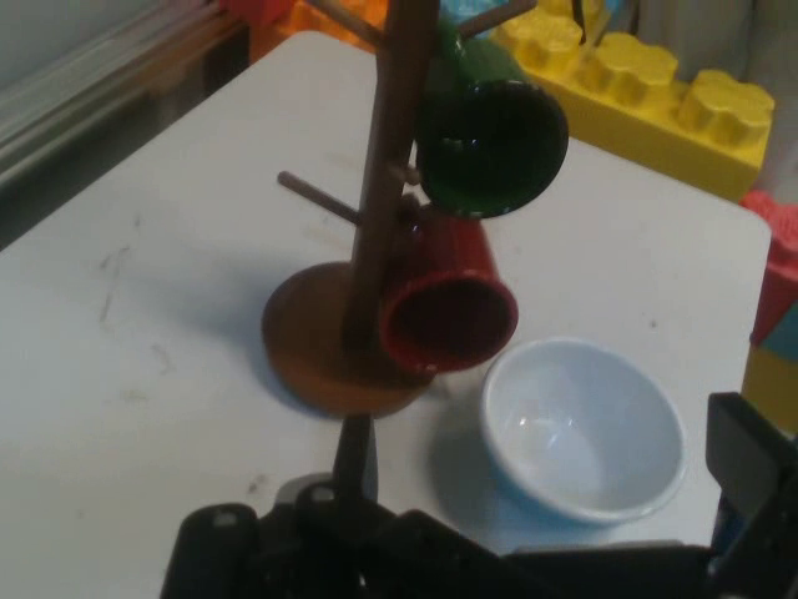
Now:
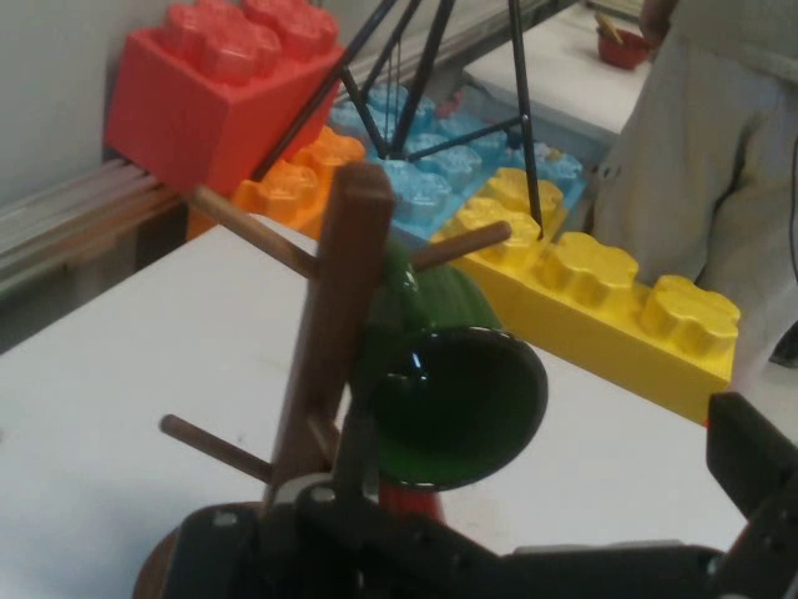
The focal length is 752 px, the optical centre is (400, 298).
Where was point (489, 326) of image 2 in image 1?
[523, 80]
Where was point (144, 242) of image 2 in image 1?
[209, 71]
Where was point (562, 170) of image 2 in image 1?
out of view
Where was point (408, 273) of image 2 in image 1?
[457, 42]
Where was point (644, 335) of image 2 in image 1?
[680, 129]
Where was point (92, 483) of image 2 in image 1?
[216, 253]
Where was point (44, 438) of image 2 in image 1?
[172, 221]
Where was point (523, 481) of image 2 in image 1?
[560, 246]
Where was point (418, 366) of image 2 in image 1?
[468, 132]
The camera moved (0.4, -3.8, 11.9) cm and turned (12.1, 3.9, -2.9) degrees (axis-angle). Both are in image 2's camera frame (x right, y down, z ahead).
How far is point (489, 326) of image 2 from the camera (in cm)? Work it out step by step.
Same point in image 1: (523, 80)
Lens distortion: small
With the camera's turn undone = (523, 80) rotated by (-12.1, -3.9, 2.9) degrees = (474, 251)
Disparity in y = 251 − 326 = -75 px
Pixels from centre = 251 − 298 = -47 px
Depth = (focal length × move down − pixels from centre × move ahead) / disparity = (752 × (-3.8) − (-47) × 11.9) / (-75) = (-2857.6 − (-559.3)) / (-75) = -2298.3 / (-75) = 30.6 cm
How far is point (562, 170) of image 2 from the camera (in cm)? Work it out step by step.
Same point in image 1: out of view, so can't triangulate
Depth by eye ≈ 132.0 cm
